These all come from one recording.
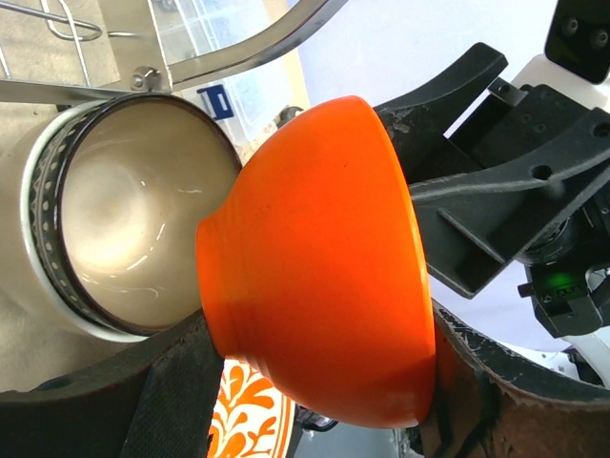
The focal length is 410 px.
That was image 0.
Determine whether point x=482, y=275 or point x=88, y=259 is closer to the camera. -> Point x=482, y=275
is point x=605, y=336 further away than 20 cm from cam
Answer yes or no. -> Yes
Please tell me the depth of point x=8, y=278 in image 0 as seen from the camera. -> 17.5 cm
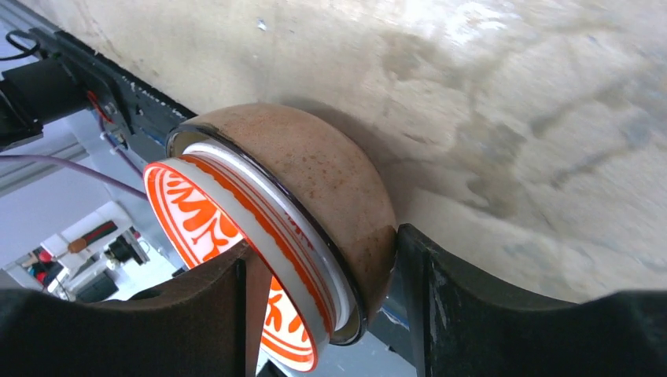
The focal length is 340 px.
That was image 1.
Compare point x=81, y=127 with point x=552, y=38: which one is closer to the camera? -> Point x=552, y=38
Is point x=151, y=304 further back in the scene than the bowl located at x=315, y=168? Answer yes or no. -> No
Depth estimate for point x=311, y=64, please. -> 16.3 cm
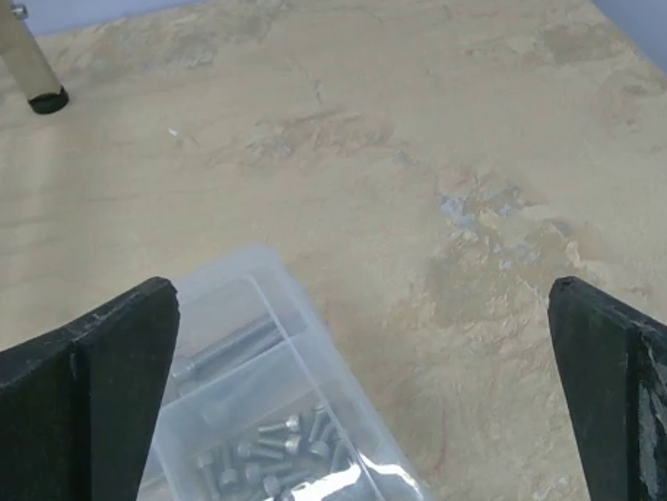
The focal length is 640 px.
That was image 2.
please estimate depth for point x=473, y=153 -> 33.7 cm
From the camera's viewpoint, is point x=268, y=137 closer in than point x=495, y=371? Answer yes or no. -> No
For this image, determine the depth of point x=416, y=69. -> 38.9 cm
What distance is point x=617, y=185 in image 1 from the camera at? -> 10.7 cm
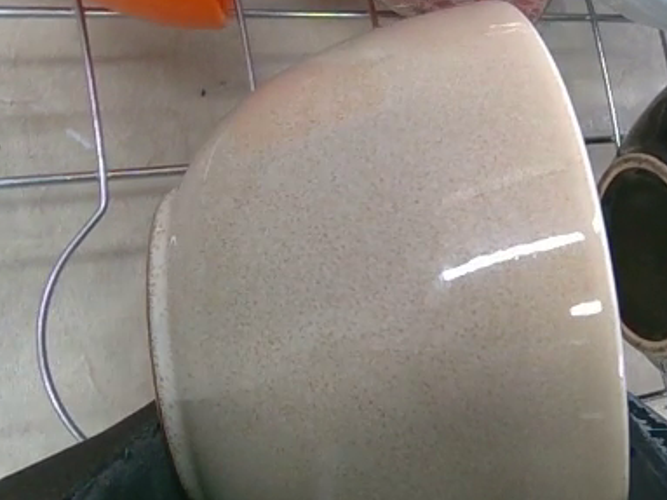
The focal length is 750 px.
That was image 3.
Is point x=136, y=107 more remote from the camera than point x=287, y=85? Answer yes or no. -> Yes
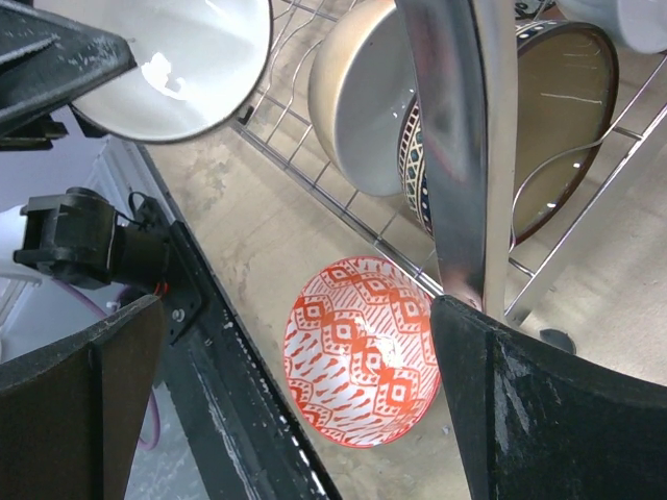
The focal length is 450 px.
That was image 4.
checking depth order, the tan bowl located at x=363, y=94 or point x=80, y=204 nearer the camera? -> The tan bowl located at x=363, y=94
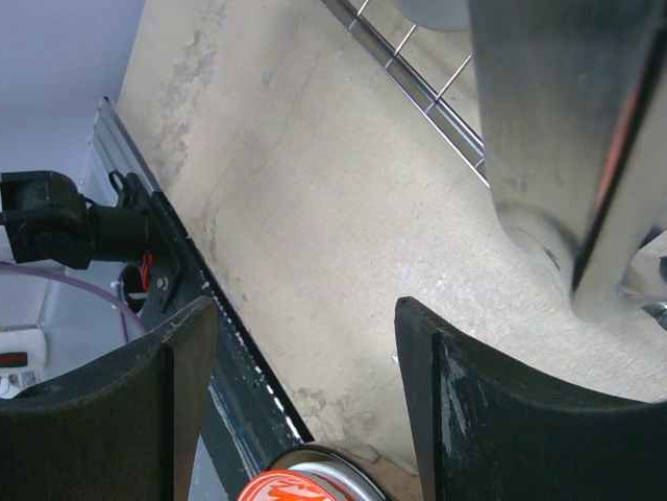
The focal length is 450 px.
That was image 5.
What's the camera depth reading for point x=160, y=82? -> 53.9 cm
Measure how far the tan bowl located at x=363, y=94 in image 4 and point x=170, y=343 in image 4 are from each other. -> 35.7 cm
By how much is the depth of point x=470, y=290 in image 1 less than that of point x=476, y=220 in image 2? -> 23.2 cm
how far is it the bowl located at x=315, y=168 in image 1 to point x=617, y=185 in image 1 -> 9.9 cm
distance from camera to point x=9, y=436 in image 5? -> 4.6 cm
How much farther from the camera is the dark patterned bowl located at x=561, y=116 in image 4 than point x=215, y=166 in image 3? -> 12.2 cm
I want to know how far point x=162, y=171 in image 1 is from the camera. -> 14.5 cm
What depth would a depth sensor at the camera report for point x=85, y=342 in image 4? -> 9.6 cm
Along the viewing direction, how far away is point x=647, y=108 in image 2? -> 34.4 cm
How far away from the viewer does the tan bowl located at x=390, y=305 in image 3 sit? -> 9.4 cm
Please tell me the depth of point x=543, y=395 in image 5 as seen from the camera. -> 7.1 cm
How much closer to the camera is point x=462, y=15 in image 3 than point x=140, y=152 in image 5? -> 46.7 cm
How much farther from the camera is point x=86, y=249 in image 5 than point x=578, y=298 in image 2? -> 31.3 cm
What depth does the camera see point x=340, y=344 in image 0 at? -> 9.7 cm
